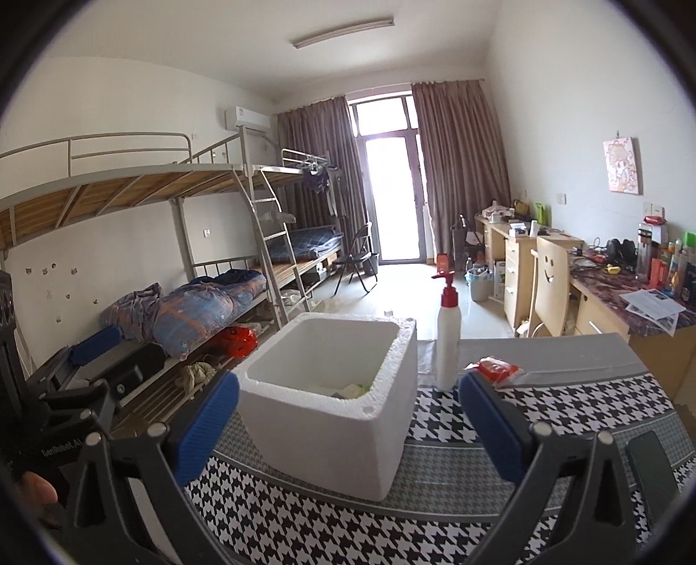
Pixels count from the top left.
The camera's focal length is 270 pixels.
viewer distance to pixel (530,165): 209.9 cm
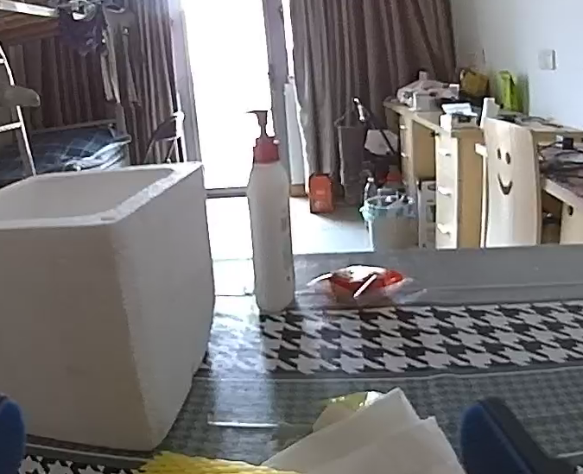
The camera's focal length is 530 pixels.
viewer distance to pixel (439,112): 266.7 cm
